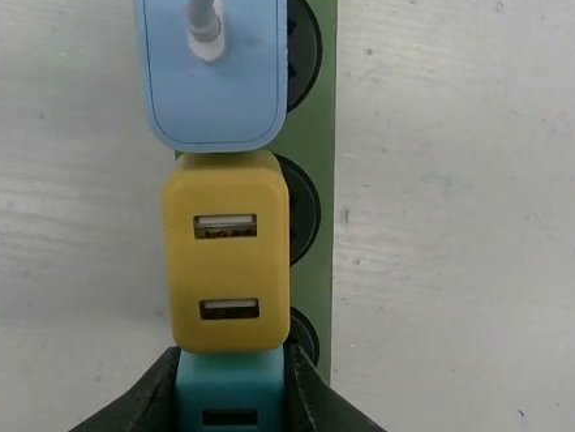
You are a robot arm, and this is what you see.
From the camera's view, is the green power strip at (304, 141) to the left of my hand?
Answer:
No
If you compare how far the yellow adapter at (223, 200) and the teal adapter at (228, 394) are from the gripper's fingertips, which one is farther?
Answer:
The yellow adapter
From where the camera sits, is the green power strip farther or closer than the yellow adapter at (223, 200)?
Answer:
Farther
